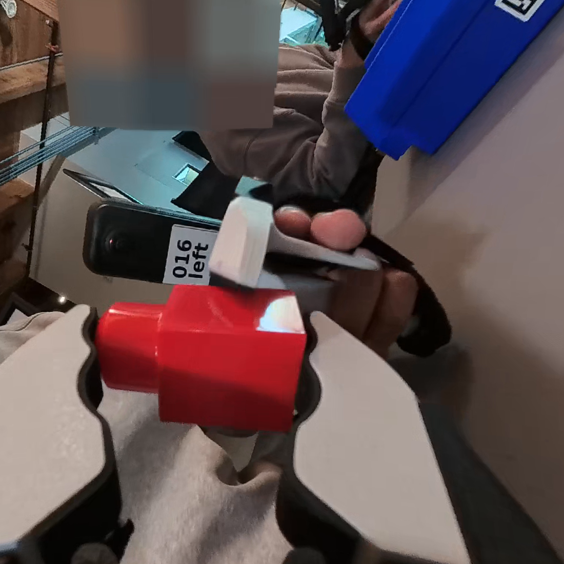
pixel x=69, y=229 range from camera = 4.352 metres.
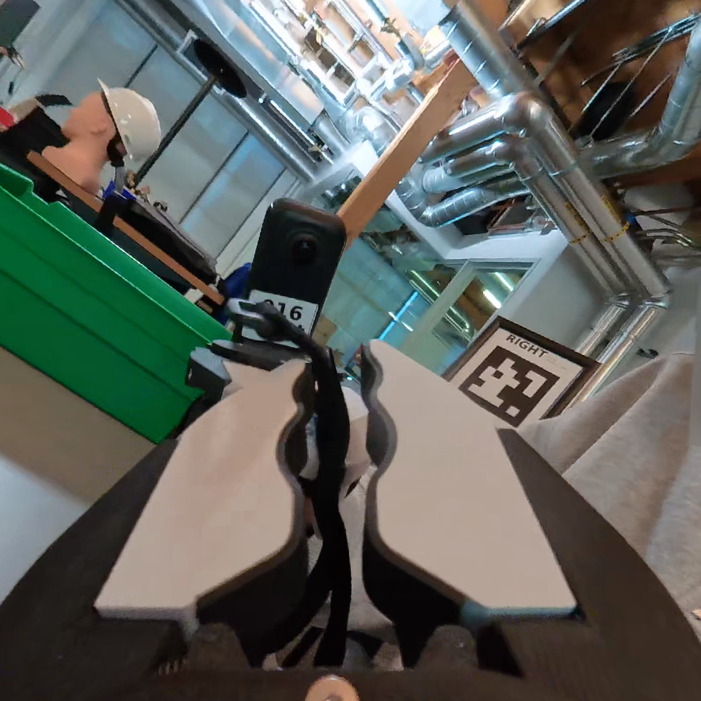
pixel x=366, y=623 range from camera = 0.404 metres.
